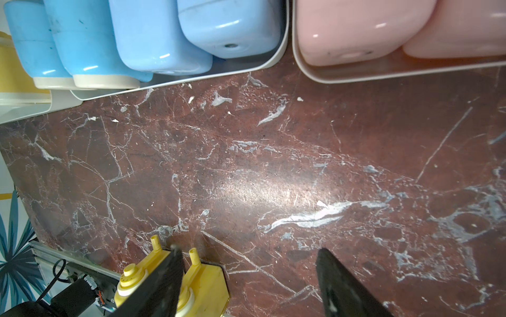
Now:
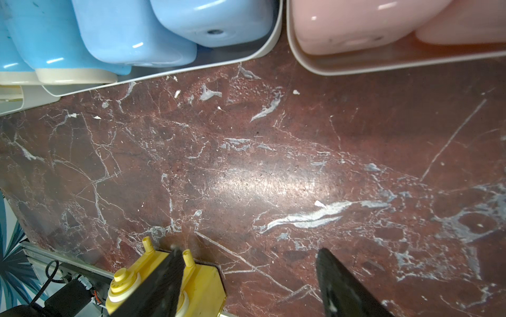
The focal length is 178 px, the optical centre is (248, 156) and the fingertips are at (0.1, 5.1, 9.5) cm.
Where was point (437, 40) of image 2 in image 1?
[423, 55]
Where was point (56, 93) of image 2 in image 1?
[82, 97]
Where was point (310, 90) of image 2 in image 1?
[313, 97]
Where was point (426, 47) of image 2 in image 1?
[414, 60]
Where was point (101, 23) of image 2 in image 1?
[135, 37]
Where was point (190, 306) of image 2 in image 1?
[195, 302]
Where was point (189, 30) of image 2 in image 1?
[210, 44]
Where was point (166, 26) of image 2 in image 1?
[190, 40]
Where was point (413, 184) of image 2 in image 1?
[409, 185]
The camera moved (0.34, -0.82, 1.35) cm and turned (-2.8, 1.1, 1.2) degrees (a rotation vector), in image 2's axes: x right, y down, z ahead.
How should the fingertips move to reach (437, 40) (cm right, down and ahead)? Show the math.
Match in image 1: (423, 55)
Lens distortion: small
With the camera's turn undone = (423, 55) rotated by (2.8, -1.1, -1.2) degrees = (419, 41)
Shift in x = 419 - 437 = -18 px
Pixels from centre = 419 - 248 = 171 px
Depth = (focal length · move right - pixels from centre · move ahead) / shift = (178 · 0.34 - 171 · 1.35) / (-18) = (60.52 - 230.85) / (-18) = -170.33 / (-18) = 9.5 cm
Right of the camera ≈ 10.2 cm
Down from the camera ≈ -5.7 cm
Offset = (right, down, depth) - fingertips = (10.2, -5.7, 9.5) - (0.1, 5.1, 9.5) = (10.1, -10.8, 0.0) cm
Would the fingertips close on that exact spot? no
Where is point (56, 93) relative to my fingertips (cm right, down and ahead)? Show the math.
Match in image 1: (82, 97)
Lens distortion: small, but non-square pixels can throw off triangulation
Estimated depth ≈ 19.3 cm
Right of the camera ≈ -21.0 cm
Down from the camera ≈ -6.3 cm
Offset = (right, down, depth) - fingertips = (-21.0, -6.3, 19.3) - (0.1, 5.1, 9.5) = (-21.1, -11.4, 9.8) cm
Would the fingertips close on that exact spot? no
